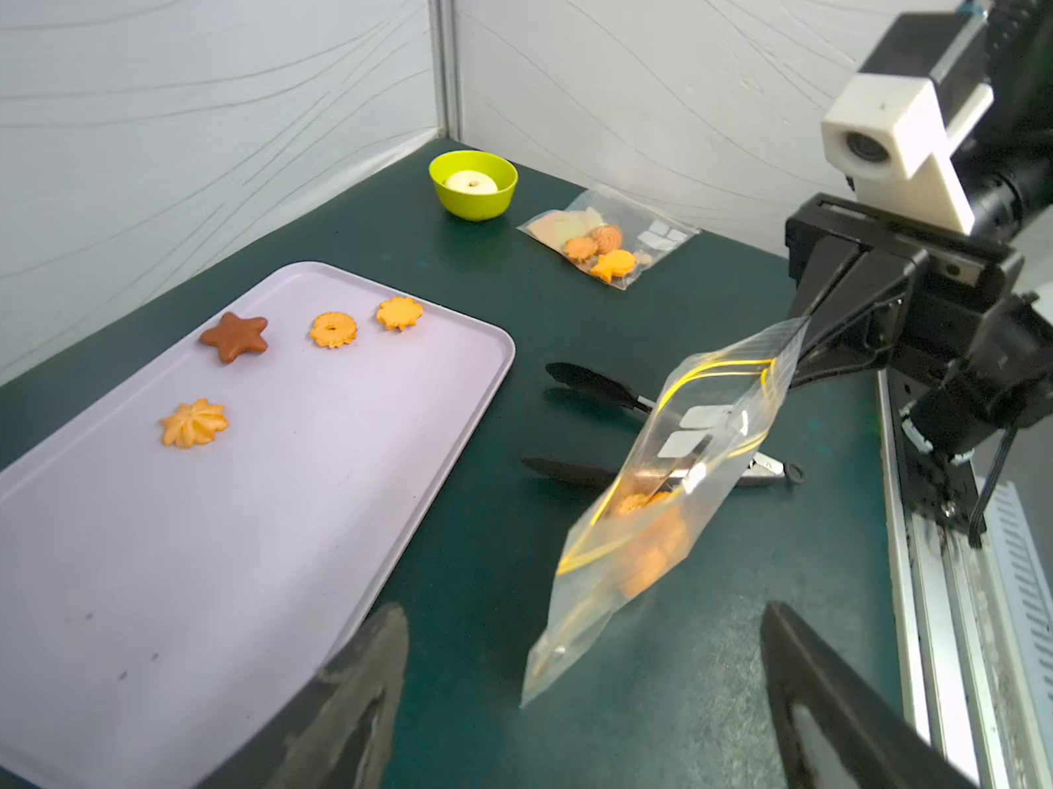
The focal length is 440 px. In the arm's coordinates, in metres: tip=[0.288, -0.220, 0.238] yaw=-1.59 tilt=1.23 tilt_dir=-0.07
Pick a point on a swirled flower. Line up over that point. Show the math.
Swirled flower: at (194, 422)
Spot straight below the gripper: (530, 752)
Gap right in the image ~ -0.275 m
Gap up in the image ~ 0.186 m
Image right, in the arm's axes = (cos(yaw), sin(yaw)) = (cos(-1.59), sin(-1.59)) = (-0.019, -1.000)
Image up, in the arm's axes = (-sin(yaw), cos(yaw)) = (1.000, -0.019)
Move = gap right * image right + gap up * image up = -0.275 * (-0.019, -1.000) + 0.186 * (1.000, -0.019) = (0.191, 0.271) m
New position = tip + move = (0.288, -0.220) + (0.191, 0.271) = (0.479, 0.051) m
Distance to move = sqrt(0.191**2 + 0.271**2) = 0.332 m
Lined up before the move (within 0.02 m)? 0.332 >= 0.02, so no
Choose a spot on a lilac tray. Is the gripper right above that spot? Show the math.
Lilac tray: at (233, 547)
Spot straight below the gripper: (530, 752)
Gap right in the image ~ -0.210 m
Gap up in the image ~ 0.101 m
Image right, in the arm's axes = (cos(yaw), sin(yaw)) = (cos(-1.59), sin(-1.59)) = (-0.019, -1.000)
Image up, in the arm's axes = (-sin(yaw), cos(yaw)) = (1.000, -0.019)
Move = gap right * image right + gap up * image up = -0.210 * (-0.019, -1.000) + 0.101 * (1.000, -0.019) = (0.105, 0.208) m
New position = tip + move = (0.288, -0.220) + (0.105, 0.208) = (0.393, -0.012) m
Distance to move = sqrt(0.105**2 + 0.208**2) = 0.233 m
Lined up (within 0.02 m)? 0.233 >= 0.02, so no
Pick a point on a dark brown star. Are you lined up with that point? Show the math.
Dark brown star: at (233, 336)
Spot straight below the gripper: (530, 752)
Gap right in the image ~ -0.285 m
Gap up in the image ~ 0.269 m
Image right, in the arm's axes = (cos(yaw), sin(yaw)) = (cos(-1.59), sin(-1.59)) = (-0.019, -1.000)
Image up, in the arm's axes = (-sin(yaw), cos(yaw)) = (1.000, -0.019)
Move = gap right * image right + gap up * image up = -0.285 * (-0.019, -1.000) + 0.269 * (1.000, -0.019) = (0.274, 0.280) m
New position = tip + move = (0.288, -0.220) + (0.274, 0.280) = (0.562, 0.060) m
Distance to move = sqrt(0.274**2 + 0.280**2) = 0.392 m
Lined up (within 0.02 m)? 0.392 >= 0.02, so no
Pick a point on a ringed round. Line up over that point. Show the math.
Ringed round: at (332, 330)
Spot straight below the gripper: (530, 752)
Gap right in the image ~ -0.214 m
Gap up in the image ~ 0.298 m
Image right, in the arm's axes = (cos(yaw), sin(yaw)) = (cos(-1.59), sin(-1.59)) = (-0.019, -1.000)
Image up, in the arm's axes = (-sin(yaw), cos(yaw)) = (1.000, -0.019)
Move = gap right * image right + gap up * image up = -0.214 * (-0.019, -1.000) + 0.298 * (1.000, -0.019) = (0.302, 0.208) m
New position = tip + move = (0.288, -0.220) + (0.302, 0.208) = (0.590, -0.012) m
Distance to move = sqrt(0.302**2 + 0.208**2) = 0.367 m
Lined up before the move (within 0.02 m)? 0.367 >= 0.02, so no
